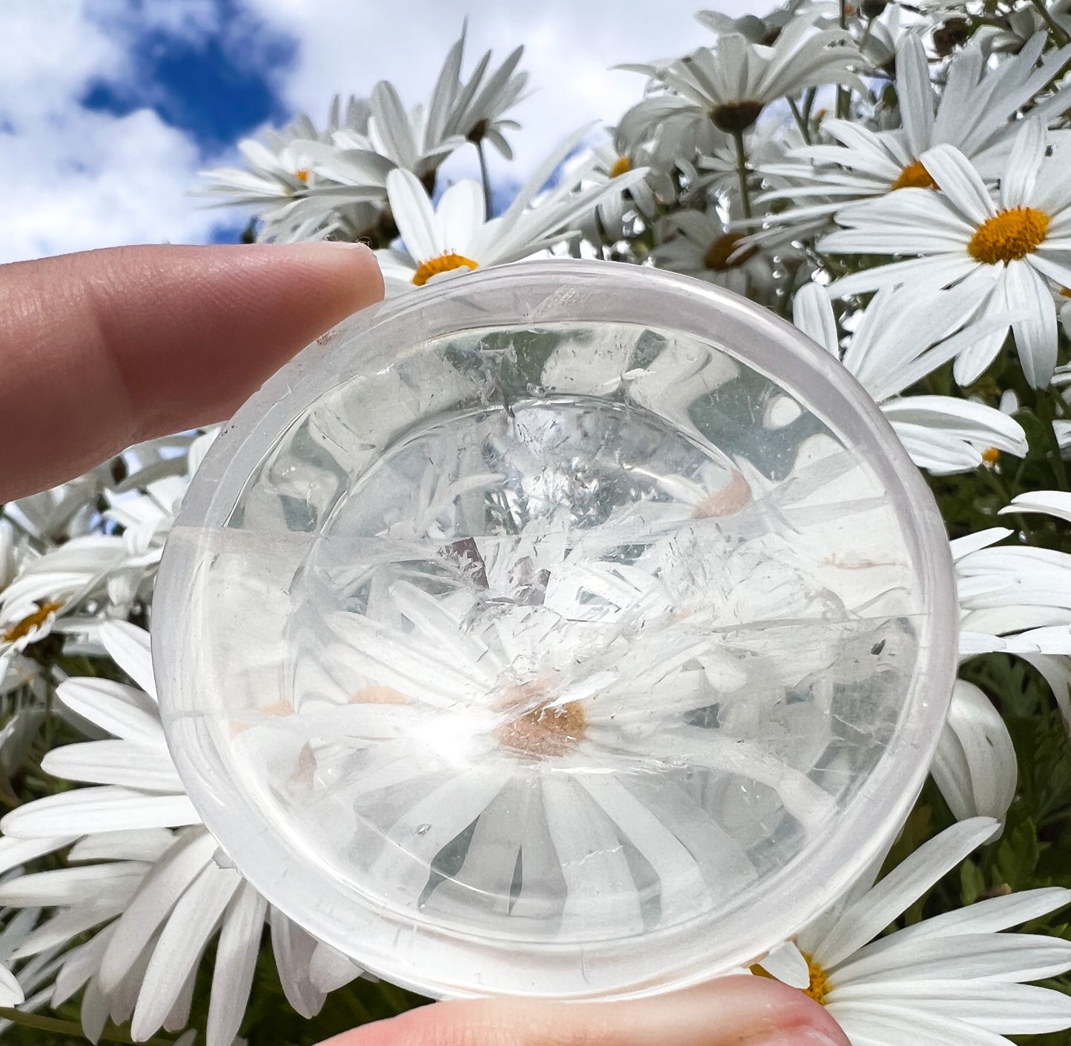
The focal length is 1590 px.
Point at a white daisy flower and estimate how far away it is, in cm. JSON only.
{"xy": [479, 235], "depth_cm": 28.2}
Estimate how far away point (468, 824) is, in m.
0.185
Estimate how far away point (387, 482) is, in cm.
20.7
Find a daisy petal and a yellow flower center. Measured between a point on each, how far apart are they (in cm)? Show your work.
Daisy petal: at (902, 887), depth ~ 19.0 cm
Yellow flower center: at (541, 725), depth ~ 19.2 cm
Difference across the image ~ 4.7 cm
Depth difference = 19.2 - 19.0 = 0.2 cm
Distance = sqrt(difference across the image**2 + depth difference**2) = sqrt(4.7**2 + 0.2**2) = 4.7 cm
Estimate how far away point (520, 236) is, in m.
0.275
